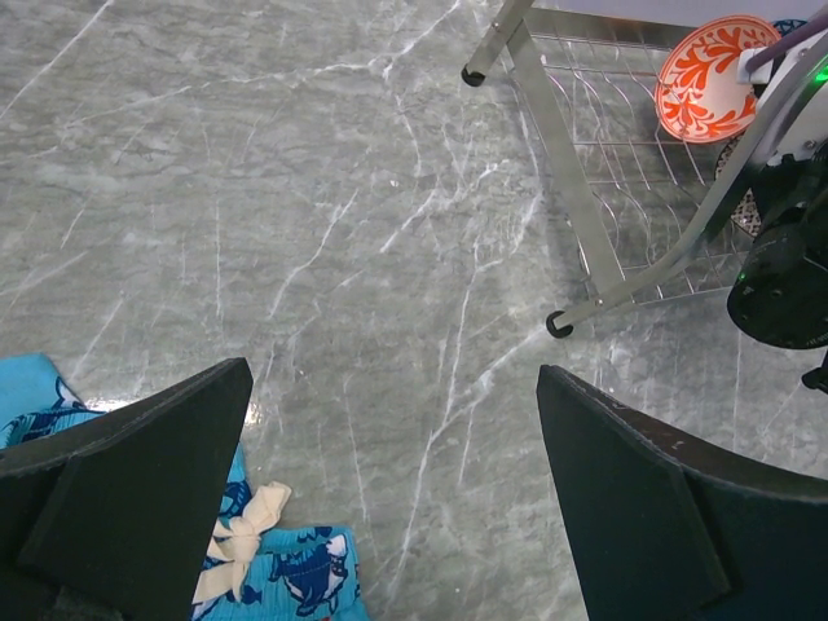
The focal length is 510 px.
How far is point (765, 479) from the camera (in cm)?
6.8
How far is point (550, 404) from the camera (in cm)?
13.6
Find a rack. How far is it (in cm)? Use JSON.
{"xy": [648, 207], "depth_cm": 52.5}
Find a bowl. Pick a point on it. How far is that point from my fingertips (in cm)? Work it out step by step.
Where the fingertips would meet: at (392, 374), depth ≈ 14.9 cm
Bowl: at (703, 106), depth ≈ 52.1 cm
Forward = object depth − fingertip depth = 52.1 − 14.9 = 37.2 cm
Right of the fingertips ≈ 30.8 cm
Down from the fingertips ≈ -23.3 cm
Total distance = √(forward² + right² + down²) = √(37.2² + 30.8² + (-23.3)²) = 53.6 cm
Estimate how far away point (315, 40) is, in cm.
44.8
